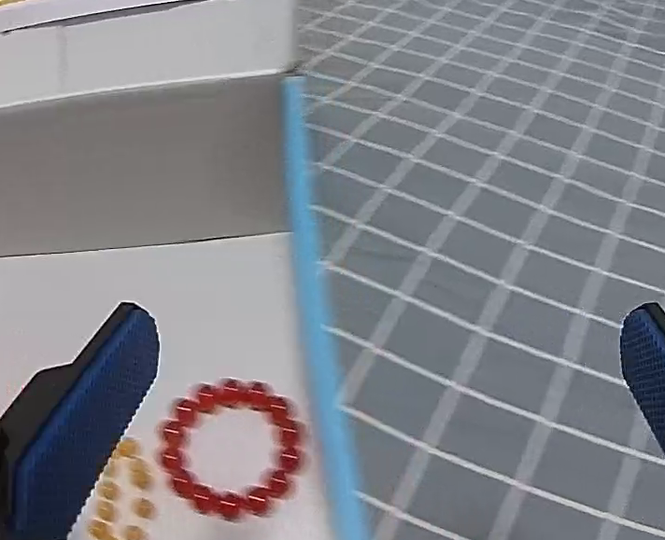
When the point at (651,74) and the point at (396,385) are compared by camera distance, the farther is the point at (651,74).
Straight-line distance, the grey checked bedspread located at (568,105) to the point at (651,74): 12.4 cm.
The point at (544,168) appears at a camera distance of 39.4 cm.
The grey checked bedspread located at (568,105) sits 44.4 cm from the camera.
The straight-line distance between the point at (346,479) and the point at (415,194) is 25.3 cm.
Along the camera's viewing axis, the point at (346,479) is 16.1 cm out.
